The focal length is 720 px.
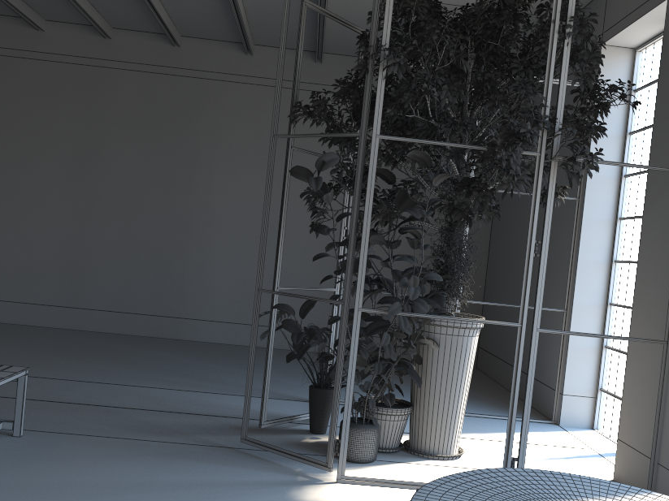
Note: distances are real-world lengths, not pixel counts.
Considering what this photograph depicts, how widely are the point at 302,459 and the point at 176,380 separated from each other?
3.01 metres

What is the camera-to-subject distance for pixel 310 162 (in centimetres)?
1047

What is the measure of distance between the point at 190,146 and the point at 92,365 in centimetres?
383

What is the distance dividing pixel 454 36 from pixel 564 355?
3.55 meters

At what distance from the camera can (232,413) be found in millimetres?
6229

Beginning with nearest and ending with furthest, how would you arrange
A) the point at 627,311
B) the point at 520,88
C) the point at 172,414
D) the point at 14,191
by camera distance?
the point at 520,88 < the point at 172,414 < the point at 627,311 < the point at 14,191

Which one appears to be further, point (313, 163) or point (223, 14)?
point (313, 163)

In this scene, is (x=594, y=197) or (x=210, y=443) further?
(x=594, y=197)

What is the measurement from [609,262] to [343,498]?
404 centimetres

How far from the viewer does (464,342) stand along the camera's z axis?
540 centimetres

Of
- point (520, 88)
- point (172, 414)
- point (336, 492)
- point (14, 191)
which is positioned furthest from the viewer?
point (14, 191)

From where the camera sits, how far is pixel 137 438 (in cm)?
521

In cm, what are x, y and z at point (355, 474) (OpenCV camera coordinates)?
(14, 152, 484)

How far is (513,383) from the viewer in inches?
184

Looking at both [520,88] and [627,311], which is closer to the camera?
[520,88]

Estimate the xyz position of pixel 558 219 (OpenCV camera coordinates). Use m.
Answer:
(2.41, -0.33, 7.72)

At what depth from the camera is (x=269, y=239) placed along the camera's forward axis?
10.4 m

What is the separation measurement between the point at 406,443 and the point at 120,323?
5952 millimetres

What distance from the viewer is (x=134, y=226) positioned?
10.4 m

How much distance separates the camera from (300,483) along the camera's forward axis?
14.9 feet

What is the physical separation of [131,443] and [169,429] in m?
0.49

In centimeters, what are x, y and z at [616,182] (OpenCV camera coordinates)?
(277, -67, 706)

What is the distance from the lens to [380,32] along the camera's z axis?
30.4ft
